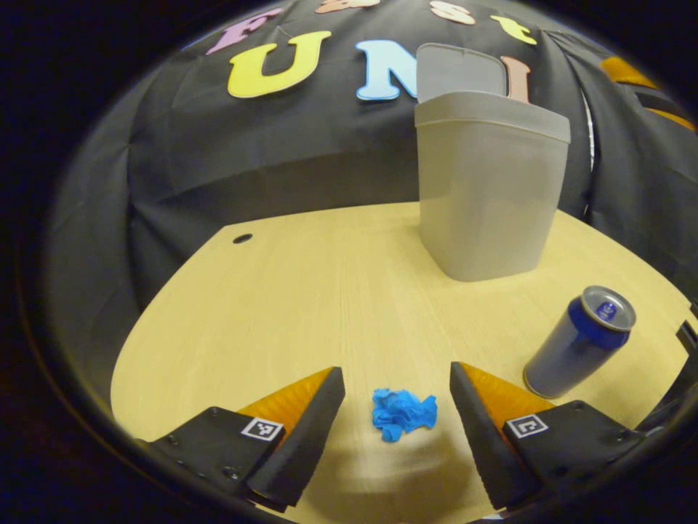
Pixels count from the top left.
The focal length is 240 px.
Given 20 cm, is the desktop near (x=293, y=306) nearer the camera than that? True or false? False
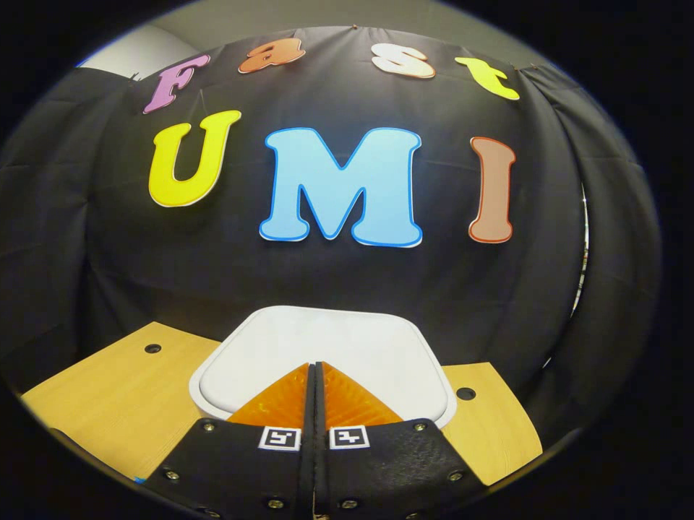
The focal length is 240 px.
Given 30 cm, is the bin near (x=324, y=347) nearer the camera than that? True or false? True
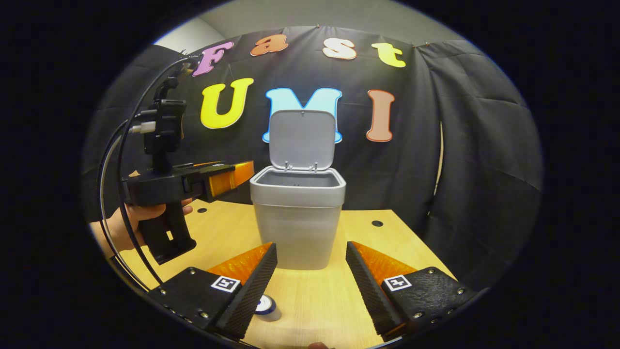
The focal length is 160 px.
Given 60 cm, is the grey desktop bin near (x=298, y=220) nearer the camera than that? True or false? True
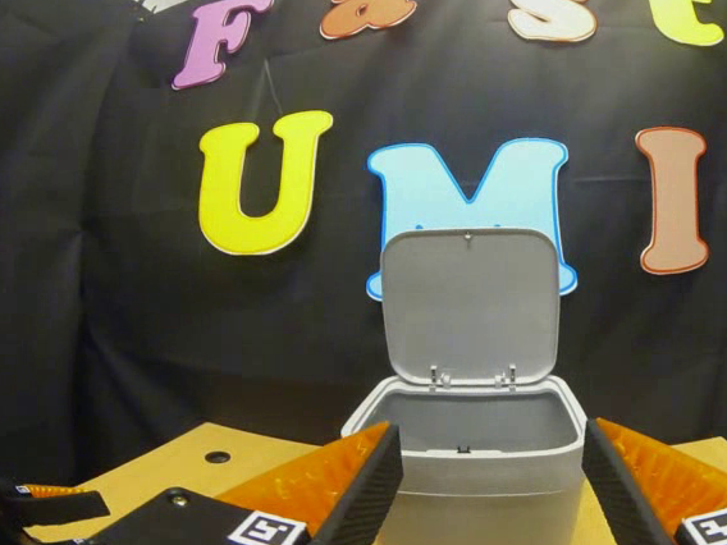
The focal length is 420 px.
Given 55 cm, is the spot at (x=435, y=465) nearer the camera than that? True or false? True
